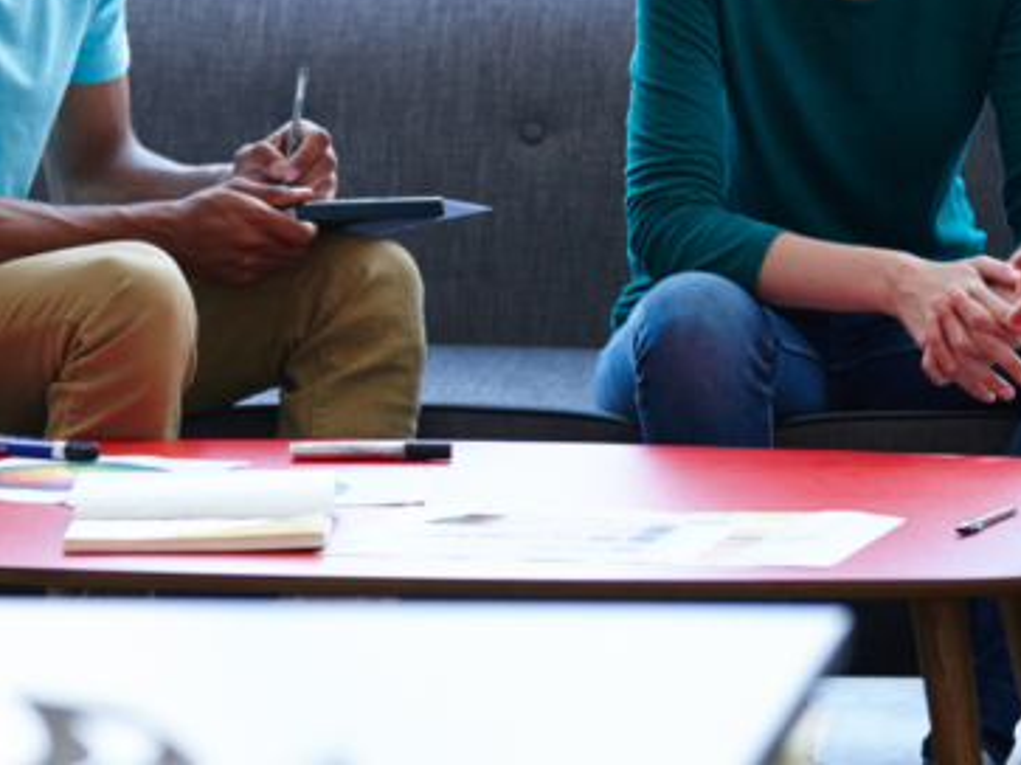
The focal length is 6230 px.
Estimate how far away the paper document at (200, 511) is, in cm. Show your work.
Edge pixels: (71, 513), (333, 510)
Actual size across the view ≈ 20.0 cm
Size in the image = √((333 - 71)² + (513 - 510)²) = 262 px
Depth = focal length × actual size / size in the image = 6230 × 20.0 / 262 = 475.6 cm
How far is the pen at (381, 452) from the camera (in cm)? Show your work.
Edge pixels: (290, 451), (452, 451)
Actual size across the view ≈ 13.1 cm
Size in the image = 452 - 290 = 162 px
Depth = focal length × actual size / size in the image = 6230 × 13.1 / 162 = 503.8 cm
